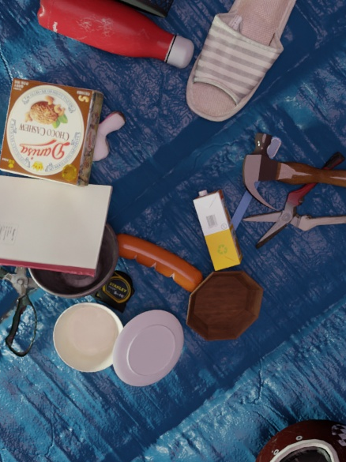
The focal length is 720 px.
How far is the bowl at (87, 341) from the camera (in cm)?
118.8
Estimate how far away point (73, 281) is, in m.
1.12
